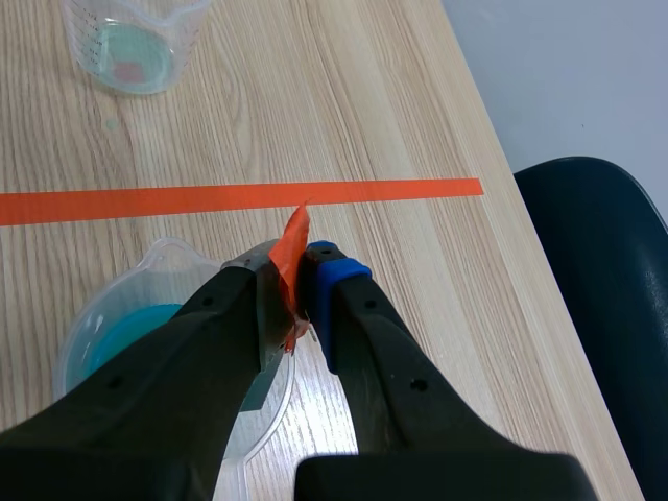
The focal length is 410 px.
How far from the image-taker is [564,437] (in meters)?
0.385

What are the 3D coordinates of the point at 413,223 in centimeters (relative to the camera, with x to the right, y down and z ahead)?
(6.8, -2.2, 38.1)

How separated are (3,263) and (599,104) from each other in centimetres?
107.1

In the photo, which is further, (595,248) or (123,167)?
(595,248)

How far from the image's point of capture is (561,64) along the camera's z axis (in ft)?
2.798

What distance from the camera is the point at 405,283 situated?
13.95 inches

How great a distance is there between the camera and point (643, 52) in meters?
0.785

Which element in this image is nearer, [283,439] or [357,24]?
[283,439]

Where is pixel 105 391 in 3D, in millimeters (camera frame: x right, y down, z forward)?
(-36, 22, 62)

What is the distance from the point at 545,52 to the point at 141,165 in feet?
2.868

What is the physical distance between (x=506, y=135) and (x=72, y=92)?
0.999m

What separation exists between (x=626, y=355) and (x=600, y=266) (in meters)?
0.101

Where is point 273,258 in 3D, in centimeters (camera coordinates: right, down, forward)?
(-1.8, 0.3, 10.9)

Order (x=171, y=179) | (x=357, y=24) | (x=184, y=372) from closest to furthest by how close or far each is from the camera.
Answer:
1. (x=184, y=372)
2. (x=171, y=179)
3. (x=357, y=24)

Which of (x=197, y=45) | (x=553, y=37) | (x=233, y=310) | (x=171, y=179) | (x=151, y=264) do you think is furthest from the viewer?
(x=553, y=37)

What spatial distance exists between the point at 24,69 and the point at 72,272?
0.142 metres

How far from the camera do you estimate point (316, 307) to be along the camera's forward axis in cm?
11.2

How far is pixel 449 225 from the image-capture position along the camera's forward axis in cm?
40.2

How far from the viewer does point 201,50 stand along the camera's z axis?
332mm

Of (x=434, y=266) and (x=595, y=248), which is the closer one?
(x=434, y=266)

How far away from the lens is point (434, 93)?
46.1 cm

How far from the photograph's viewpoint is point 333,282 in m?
0.102

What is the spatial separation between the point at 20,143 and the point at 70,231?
0.208 ft
